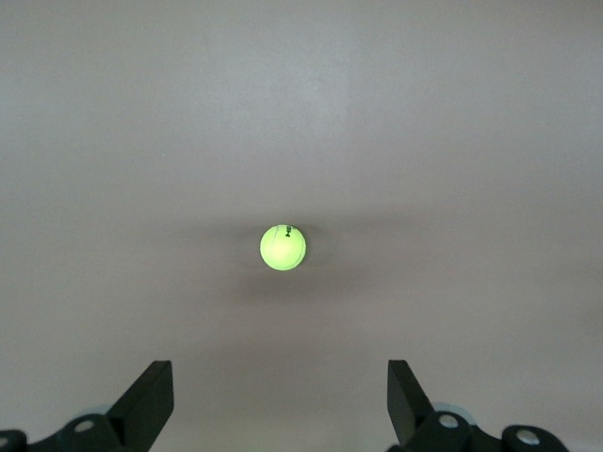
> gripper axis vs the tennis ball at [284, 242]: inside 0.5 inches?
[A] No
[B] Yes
A
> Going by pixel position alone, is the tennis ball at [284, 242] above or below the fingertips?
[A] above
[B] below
A
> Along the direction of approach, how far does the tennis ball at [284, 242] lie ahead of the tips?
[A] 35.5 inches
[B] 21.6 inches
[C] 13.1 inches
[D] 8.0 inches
C
